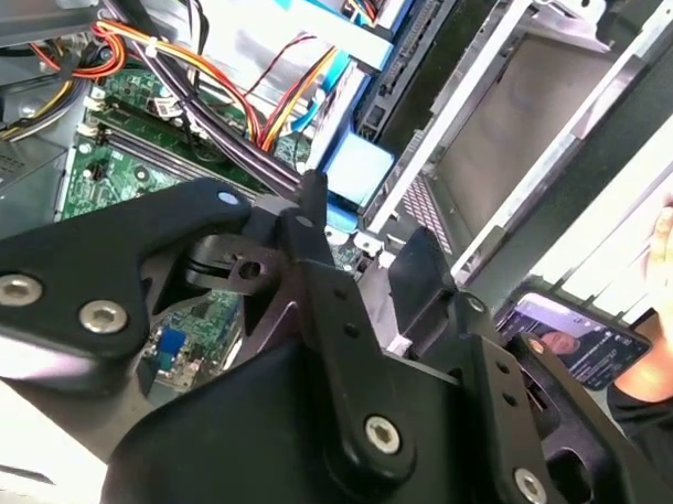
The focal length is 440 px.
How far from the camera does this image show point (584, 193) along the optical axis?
169mm

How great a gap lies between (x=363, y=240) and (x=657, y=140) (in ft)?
0.924

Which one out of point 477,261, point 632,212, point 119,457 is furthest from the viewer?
point 632,212

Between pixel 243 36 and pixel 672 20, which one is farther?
pixel 243 36

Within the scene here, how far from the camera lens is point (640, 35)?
145 millimetres

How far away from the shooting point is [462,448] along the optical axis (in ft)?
0.255

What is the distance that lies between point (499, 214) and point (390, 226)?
0.183 feet

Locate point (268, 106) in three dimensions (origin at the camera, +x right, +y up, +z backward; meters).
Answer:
(-0.049, 0.106, -0.317)

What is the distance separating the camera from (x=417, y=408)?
81mm

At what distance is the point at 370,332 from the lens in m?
0.083

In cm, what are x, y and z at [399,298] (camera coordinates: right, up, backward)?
(2.0, -1.5, -14.1)

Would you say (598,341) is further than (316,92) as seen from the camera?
Yes

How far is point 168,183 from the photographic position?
338 millimetres

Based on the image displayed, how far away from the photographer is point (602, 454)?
3.49 inches

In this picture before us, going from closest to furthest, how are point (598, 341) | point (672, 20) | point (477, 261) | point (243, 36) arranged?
point (672, 20) → point (477, 261) → point (243, 36) → point (598, 341)

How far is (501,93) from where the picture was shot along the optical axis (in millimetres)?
280

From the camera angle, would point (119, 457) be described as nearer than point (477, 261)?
Yes

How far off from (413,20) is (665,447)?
1.966 ft

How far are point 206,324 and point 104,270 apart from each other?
14.08 inches

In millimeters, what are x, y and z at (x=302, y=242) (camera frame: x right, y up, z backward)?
(-8, 2, -105)

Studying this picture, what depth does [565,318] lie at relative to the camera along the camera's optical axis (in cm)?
41.0

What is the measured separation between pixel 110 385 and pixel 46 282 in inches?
0.71

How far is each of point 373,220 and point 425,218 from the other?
0.068 meters
